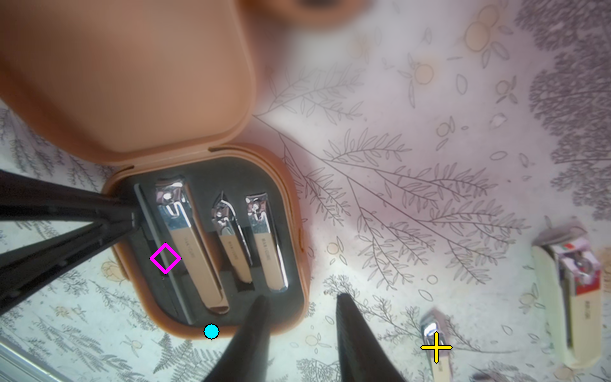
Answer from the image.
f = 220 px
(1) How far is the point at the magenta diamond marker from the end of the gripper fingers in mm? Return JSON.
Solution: {"answer_mm": 90}
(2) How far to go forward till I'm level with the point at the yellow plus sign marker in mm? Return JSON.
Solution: {"answer_mm": 14}
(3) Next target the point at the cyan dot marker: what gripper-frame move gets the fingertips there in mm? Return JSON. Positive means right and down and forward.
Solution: {"right_mm": -61, "down_mm": 55, "forward_mm": 25}
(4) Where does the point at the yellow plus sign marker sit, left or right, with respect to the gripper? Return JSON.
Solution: {"answer": "right"}
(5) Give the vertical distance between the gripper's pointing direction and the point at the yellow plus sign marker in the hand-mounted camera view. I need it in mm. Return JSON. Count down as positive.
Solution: {"down_mm": 50}
